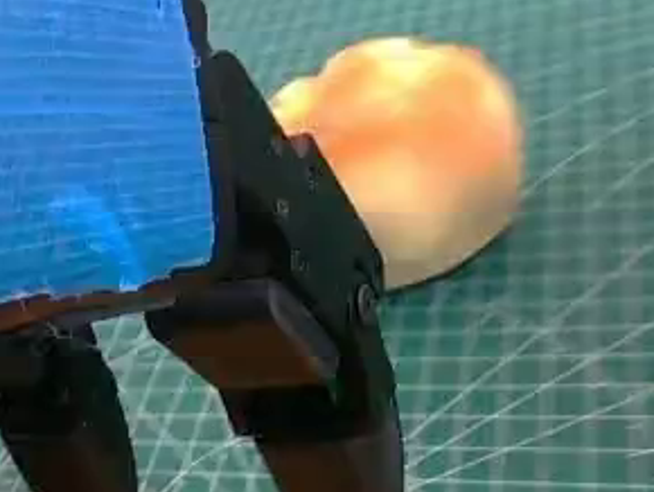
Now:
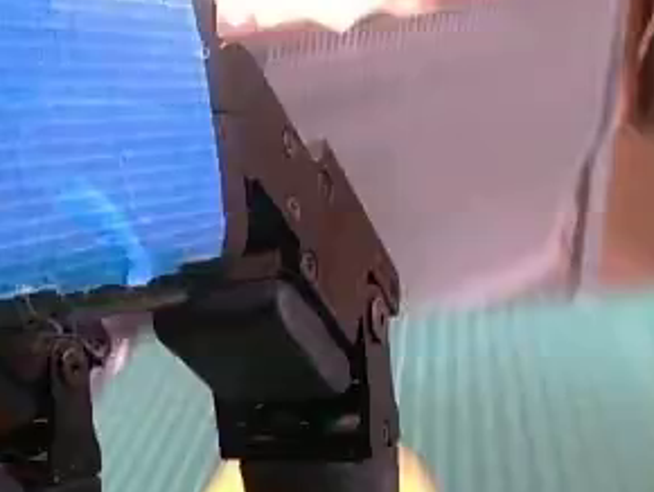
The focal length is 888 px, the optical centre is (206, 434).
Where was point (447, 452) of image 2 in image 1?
[541, 64]
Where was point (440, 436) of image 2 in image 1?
[535, 47]
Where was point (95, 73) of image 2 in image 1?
moved
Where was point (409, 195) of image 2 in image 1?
out of view
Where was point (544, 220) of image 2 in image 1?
out of view
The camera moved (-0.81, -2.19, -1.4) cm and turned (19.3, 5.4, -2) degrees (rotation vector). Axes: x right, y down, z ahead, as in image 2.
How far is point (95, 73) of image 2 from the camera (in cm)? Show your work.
Same point in image 1: it moved, so can't triangulate
Depth ≈ 7.3 cm
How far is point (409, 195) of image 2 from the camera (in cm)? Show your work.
Same point in image 1: out of view, so can't triangulate
Depth ≈ 98.5 cm
